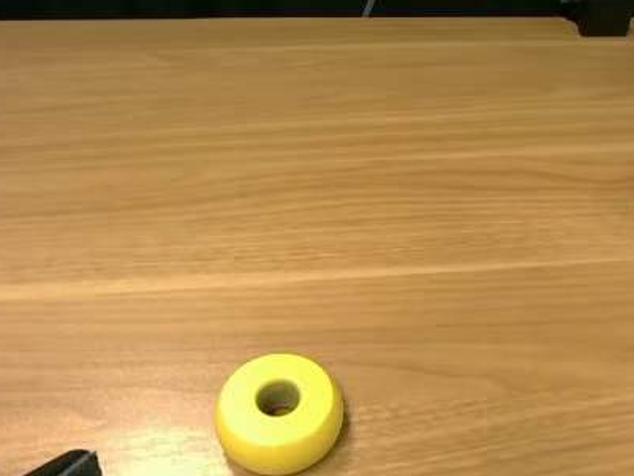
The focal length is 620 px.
**depth of point column 10, row 306
Answer in a sentence.**
Point column 10, row 306 sits 305 mm from the camera.

**Give the depth of point column 106, row 206 relative to the camera. Answer in a sentence.**
The z-distance from the camera to point column 106, row 206 is 364 mm.

**Please identify which of point column 35, row 200 and point column 233, row 324 is nearest the camera. Answer in a sentence.**
Comparing point column 35, row 200 and point column 233, row 324, the smaller distance from the camera belongs to point column 233, row 324.

**What's the depth of point column 302, row 318 in this frame? Answer in a sentence.**
Point column 302, row 318 has a depth from the camera of 290 mm.

